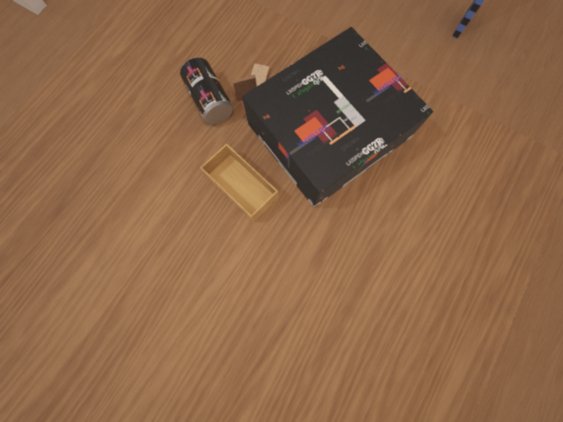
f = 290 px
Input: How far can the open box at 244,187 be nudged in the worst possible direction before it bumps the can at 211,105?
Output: 72 millimetres
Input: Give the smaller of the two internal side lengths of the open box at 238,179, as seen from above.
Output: 64 millimetres
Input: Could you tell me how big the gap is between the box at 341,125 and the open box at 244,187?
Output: 44 millimetres
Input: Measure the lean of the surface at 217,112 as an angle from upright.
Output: 0 degrees
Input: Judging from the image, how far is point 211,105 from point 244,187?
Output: 168 millimetres
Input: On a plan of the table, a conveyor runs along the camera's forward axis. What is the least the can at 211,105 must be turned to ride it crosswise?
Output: 62 degrees
